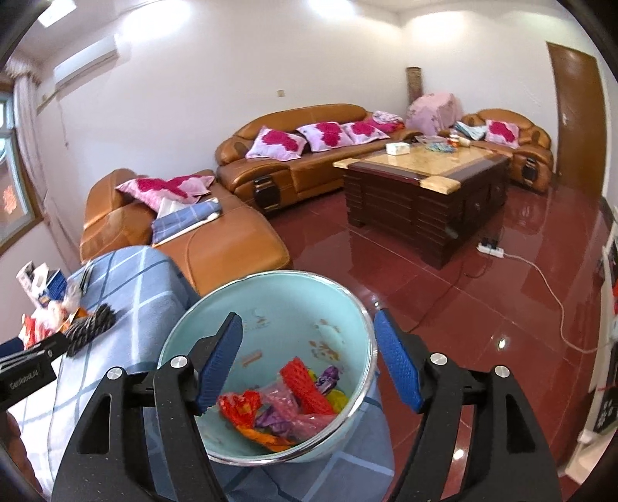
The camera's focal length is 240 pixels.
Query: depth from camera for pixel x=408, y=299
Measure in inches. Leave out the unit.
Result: 38.2
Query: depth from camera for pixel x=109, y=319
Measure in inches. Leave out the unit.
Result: 9.1
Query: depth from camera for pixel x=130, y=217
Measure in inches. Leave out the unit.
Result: 40.0
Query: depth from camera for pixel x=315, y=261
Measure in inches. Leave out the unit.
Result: 53.2
